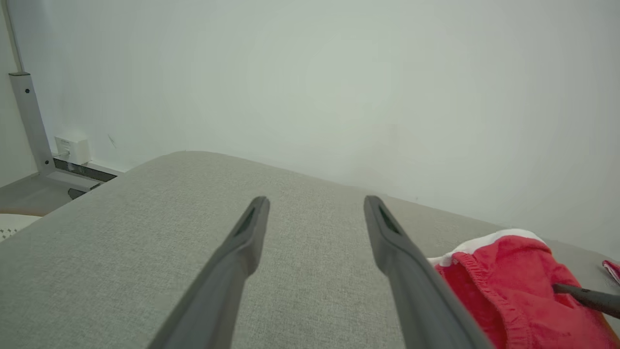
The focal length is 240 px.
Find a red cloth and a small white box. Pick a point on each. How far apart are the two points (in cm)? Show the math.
Red cloth: pixel (500, 277), depth ≈ 22.0 cm
Small white box: pixel (71, 143), depth ≈ 74.1 cm
Difference in the image plane ≈ 97.2 cm
Depth difference = 74.1 - 22.0 = 52.1 cm
Total distance = √(difference in the image plane² + depth difference²) = √(97.2² + 52.1²) = 110.3 cm
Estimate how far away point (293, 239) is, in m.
0.278
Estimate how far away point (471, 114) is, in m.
0.607
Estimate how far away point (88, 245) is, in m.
0.220
